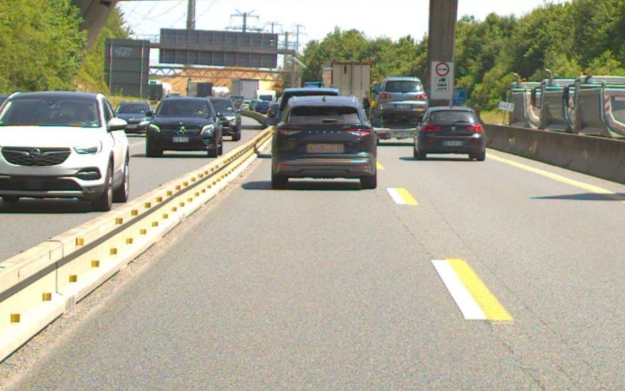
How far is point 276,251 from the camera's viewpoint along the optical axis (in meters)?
22.8

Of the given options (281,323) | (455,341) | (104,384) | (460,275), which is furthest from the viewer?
(460,275)

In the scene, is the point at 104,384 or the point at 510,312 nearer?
the point at 104,384

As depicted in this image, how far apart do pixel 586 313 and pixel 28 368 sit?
5113mm

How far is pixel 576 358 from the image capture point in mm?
13549

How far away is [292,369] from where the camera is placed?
12885mm

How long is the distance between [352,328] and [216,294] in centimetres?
281

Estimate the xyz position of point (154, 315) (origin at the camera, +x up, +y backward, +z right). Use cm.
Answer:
(-83, -1592, -111)

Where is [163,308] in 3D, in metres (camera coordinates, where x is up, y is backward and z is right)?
(-0.81, -16.47, -1.08)

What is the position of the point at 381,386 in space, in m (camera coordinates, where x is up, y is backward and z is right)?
(-1.01, -12.07, 0.37)

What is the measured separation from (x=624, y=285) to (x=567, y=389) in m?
7.11

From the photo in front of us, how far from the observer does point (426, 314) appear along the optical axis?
1618cm

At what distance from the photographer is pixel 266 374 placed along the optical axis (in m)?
12.6

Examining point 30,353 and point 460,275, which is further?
point 460,275

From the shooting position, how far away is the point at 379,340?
14.6 m

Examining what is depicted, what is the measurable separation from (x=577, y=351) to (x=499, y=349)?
1.88 feet

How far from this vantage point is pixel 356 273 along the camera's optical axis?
20.0 meters

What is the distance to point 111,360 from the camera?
13436mm

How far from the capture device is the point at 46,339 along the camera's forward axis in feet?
45.4

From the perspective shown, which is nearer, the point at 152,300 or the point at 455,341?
the point at 455,341

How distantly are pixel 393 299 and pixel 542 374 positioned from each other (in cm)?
476

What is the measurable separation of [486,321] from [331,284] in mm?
3131

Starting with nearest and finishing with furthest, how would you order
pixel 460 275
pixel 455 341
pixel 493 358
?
pixel 493 358 → pixel 455 341 → pixel 460 275
